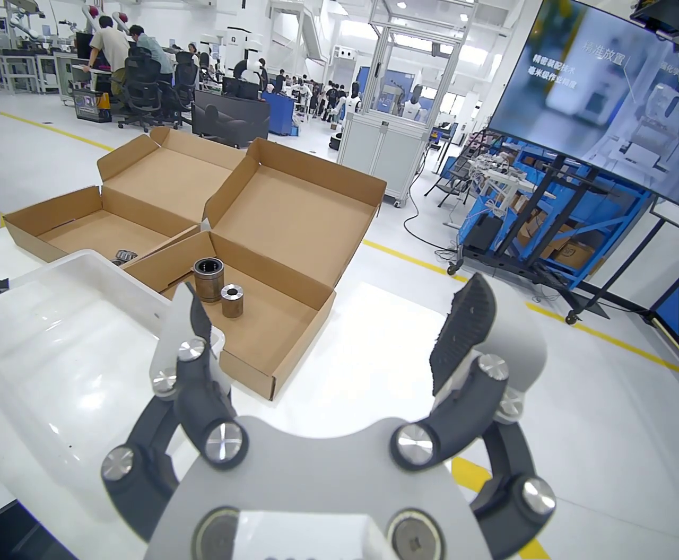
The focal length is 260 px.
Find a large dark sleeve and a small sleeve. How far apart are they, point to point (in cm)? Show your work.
Large dark sleeve: at (207, 278), depth: about 44.5 cm
Small sleeve: at (232, 301), depth: about 43.8 cm
Gap in the image plane: about 6.0 cm
Depth gap = 44.5 - 43.8 = 0.7 cm
Total distance = sqrt(gap in the image plane^2 + depth gap^2) = sqrt(6.0^2 + 0.7^2) = 6.0 cm
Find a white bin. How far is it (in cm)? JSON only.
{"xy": [62, 340], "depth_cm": 36.2}
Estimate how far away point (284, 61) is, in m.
5.231
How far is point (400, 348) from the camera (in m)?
0.489
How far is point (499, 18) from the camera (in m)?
3.944
